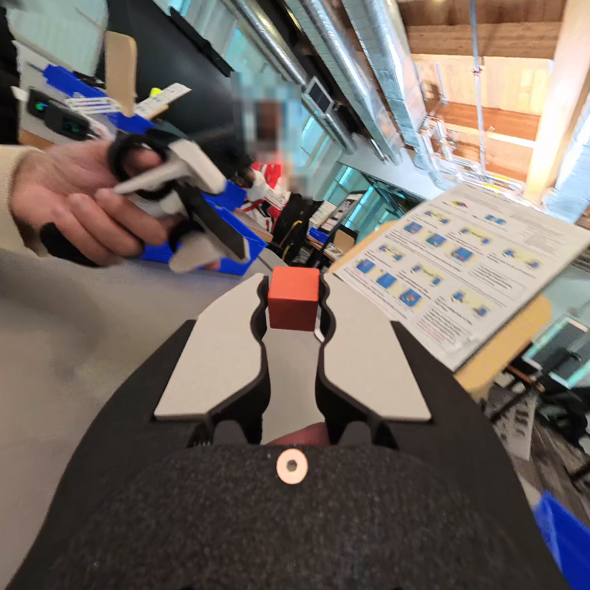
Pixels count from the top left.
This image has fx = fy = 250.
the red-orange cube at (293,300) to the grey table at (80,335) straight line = 25.1 centimetres
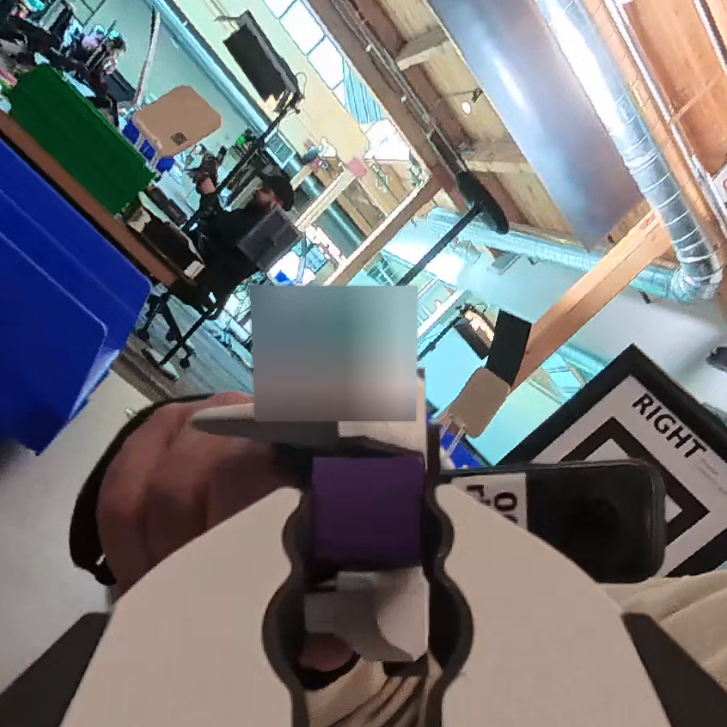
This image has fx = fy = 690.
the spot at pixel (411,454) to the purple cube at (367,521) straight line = 2.2 centimetres
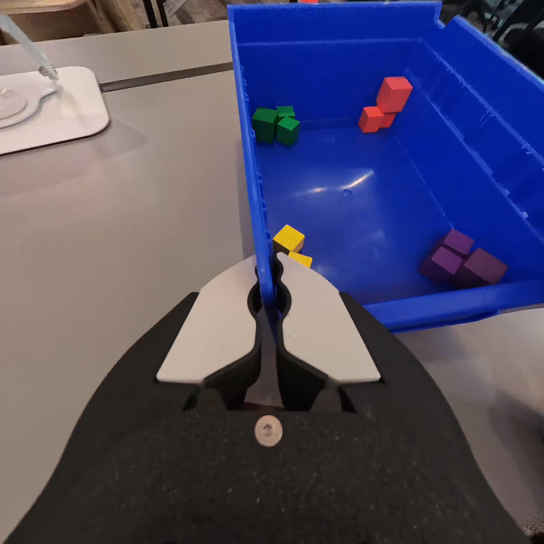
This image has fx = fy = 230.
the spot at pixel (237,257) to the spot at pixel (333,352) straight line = 16.0 centimetres
